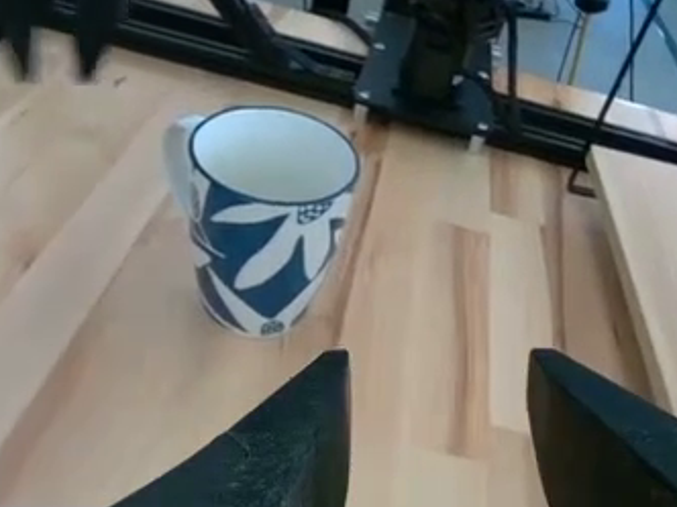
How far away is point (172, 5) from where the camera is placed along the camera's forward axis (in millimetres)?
639

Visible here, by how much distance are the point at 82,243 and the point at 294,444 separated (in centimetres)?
37.7

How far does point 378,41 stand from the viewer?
0.657 m

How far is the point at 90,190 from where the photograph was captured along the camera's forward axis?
1.484 ft

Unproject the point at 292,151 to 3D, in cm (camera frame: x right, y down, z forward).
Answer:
(-2.5, -5.6, 37.0)

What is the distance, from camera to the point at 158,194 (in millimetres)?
463

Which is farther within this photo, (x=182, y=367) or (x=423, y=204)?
(x=423, y=204)

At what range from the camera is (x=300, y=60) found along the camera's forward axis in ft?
1.948

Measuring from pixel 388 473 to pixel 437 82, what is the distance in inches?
14.46

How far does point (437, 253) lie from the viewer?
47.0 cm

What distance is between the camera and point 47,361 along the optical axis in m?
0.348

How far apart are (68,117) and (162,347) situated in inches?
9.29

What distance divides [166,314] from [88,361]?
5.0 centimetres

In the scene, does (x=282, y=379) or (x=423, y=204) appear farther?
(x=423, y=204)

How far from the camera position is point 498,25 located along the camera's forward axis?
0.544 metres

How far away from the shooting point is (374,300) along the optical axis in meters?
0.423

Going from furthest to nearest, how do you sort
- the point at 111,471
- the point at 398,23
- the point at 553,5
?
the point at 553,5
the point at 398,23
the point at 111,471

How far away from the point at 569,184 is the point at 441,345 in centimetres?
24.5

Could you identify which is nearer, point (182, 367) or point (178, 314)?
point (182, 367)

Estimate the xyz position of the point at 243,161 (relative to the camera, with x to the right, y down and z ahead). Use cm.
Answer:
(-5.1, -5.0, 36.5)

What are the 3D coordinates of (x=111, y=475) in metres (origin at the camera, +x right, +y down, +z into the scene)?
(-0.103, 0.102, 0.308)

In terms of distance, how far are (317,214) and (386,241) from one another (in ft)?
0.519

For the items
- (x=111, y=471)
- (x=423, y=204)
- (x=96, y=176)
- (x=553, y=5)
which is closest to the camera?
(x=111, y=471)
